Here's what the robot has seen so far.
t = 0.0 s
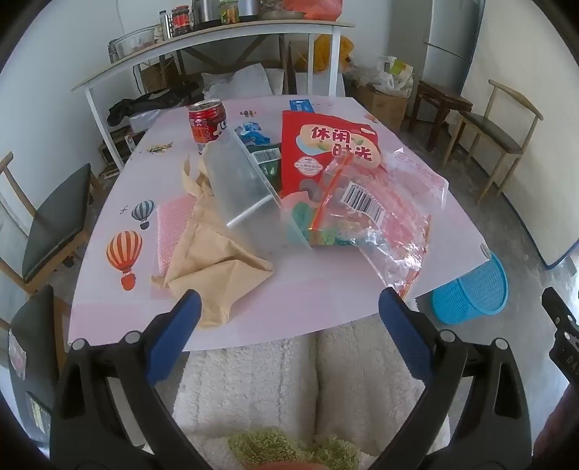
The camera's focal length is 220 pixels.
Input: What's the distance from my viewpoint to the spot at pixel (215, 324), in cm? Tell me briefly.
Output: Somewhere near 18.4 cm.
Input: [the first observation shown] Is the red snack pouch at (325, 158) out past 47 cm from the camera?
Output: no
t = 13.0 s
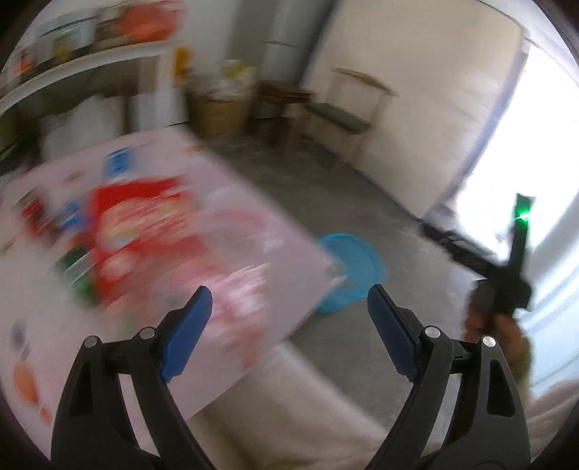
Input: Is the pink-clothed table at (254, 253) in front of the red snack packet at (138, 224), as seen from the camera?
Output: no
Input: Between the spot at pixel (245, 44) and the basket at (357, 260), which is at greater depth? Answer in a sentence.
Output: The spot at pixel (245, 44) is farther.
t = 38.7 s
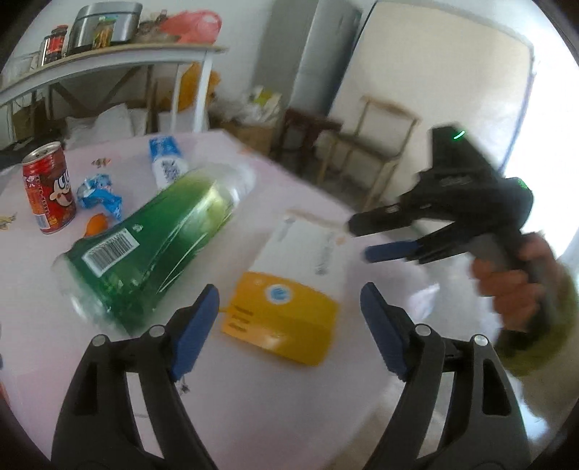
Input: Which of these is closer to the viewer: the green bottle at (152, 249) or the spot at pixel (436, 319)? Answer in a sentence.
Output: It looks like the green bottle at (152, 249) is nearer.
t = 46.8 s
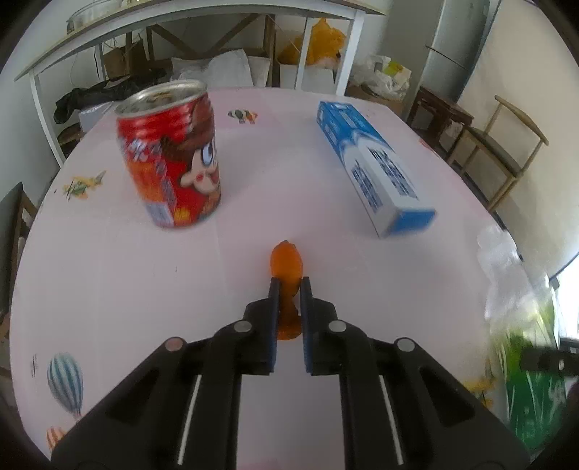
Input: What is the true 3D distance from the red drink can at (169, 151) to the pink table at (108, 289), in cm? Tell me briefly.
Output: Around 10.3 cm, point to point.
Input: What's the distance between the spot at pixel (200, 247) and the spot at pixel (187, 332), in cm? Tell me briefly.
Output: roughly 6.0 cm
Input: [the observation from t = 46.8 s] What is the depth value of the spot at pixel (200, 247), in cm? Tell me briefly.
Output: Maybe 14.3 cm.
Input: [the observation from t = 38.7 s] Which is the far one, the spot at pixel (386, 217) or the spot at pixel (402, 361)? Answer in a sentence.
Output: The farther one is the spot at pixel (386, 217).
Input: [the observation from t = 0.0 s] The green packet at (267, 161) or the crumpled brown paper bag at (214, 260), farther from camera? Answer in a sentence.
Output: My answer is the green packet.
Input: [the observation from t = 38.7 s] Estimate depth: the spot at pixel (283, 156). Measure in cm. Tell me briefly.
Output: Approximately 174.7 cm.
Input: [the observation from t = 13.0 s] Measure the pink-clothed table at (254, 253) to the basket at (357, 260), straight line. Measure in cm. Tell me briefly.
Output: Around 58.8 cm.
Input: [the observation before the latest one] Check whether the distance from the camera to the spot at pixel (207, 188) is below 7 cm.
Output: no
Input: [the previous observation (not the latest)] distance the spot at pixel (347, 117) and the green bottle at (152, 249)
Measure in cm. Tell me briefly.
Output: Roughly 187.8 cm.
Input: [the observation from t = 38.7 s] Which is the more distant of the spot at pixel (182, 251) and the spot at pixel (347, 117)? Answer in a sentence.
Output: The spot at pixel (347, 117) lies farther out.
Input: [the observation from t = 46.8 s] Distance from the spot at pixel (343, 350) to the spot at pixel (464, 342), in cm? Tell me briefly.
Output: ~13.7 cm
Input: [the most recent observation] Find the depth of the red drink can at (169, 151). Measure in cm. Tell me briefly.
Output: Roughly 10.2 cm from the viewpoint.
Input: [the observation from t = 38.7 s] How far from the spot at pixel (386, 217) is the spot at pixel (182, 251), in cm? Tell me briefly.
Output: roughly 13.6 cm
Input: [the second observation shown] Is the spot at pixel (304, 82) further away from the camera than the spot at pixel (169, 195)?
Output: yes
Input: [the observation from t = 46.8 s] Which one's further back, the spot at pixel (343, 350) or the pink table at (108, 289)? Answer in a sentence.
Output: The pink table at (108, 289) is further away.
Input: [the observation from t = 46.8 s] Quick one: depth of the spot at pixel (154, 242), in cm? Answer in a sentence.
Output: That's 13.9 cm.
